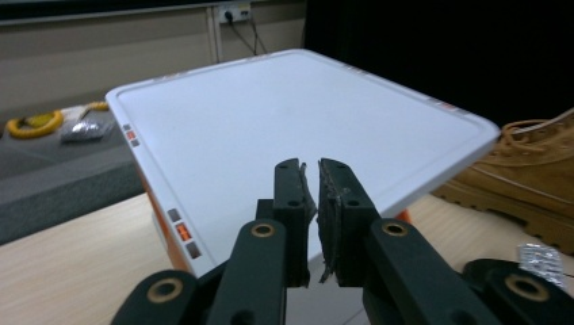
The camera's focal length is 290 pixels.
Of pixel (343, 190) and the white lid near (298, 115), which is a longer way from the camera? The white lid near (298, 115)
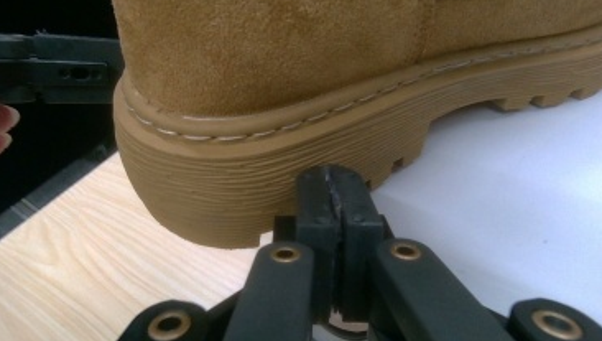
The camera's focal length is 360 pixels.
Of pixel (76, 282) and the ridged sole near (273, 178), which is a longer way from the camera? Pixel (76, 282)
